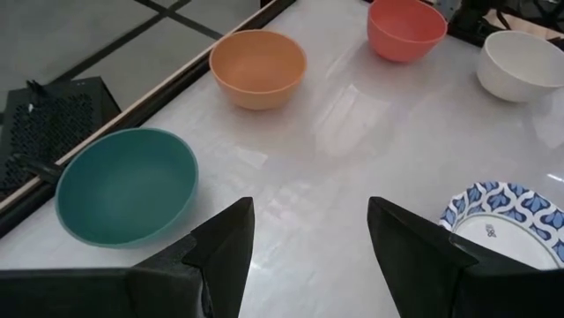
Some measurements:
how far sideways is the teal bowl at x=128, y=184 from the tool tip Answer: Probably 218 mm left.
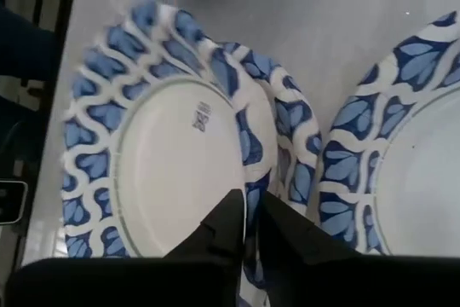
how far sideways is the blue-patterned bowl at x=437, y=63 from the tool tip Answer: Probably 97 mm right.
